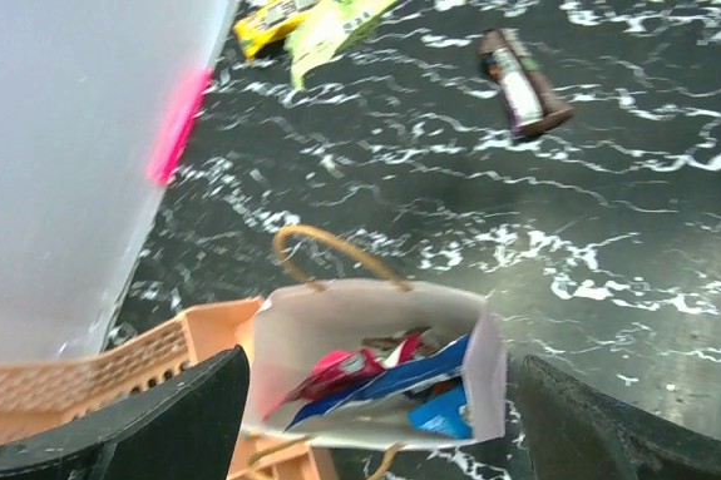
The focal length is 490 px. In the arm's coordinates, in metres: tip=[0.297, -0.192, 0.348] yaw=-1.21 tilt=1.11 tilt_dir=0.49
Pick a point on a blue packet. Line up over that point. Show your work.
Blue packet: pixel (408, 382)
Going straight down, the gripper lands at: (465, 395)
Error right in the image ≈ -0.029 m
Error up in the image ≈ 0.006 m
Image right, in the arm's axes = (cos(yaw), sin(yaw)) = (cos(-1.21), sin(-1.21)) = (0.353, -0.936)
Image up, in the arm's axes = (-sin(yaw), cos(yaw)) = (0.936, 0.353)
Move = error right * image right + error up * image up = -0.029 * (0.353, -0.936) + 0.006 * (0.936, 0.353) = (-0.005, 0.029) m
Goal = tip + move = (0.297, -0.192) + (-0.005, 0.029) = (0.292, -0.163) m
Length of the move = sqrt((-0.005)^2 + 0.029^2) = 0.029 m
Lined up before the move (within 0.02 m)? 0.029 >= 0.02, so no
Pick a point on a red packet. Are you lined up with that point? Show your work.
Red packet: pixel (335, 370)
Going straight down, the gripper lands at: (465, 395)
Error right in the image ≈ -0.072 m
Error up in the image ≈ 0.012 m
Image right, in the arm's axes = (cos(yaw), sin(yaw)) = (cos(-1.21), sin(-1.21)) = (0.353, -0.936)
Image up, in the arm's axes = (-sin(yaw), cos(yaw)) = (0.936, 0.353)
Move = error right * image right + error up * image up = -0.072 * (0.353, -0.936) + 0.012 * (0.936, 0.353) = (-0.014, 0.072) m
Goal = tip + move = (0.297, -0.192) + (-0.014, 0.072) = (0.283, -0.120) m
Length of the move = sqrt((-0.014)^2 + 0.072^2) = 0.073 m
Lined up (within 0.02 m)? 0.073 >= 0.02, so no
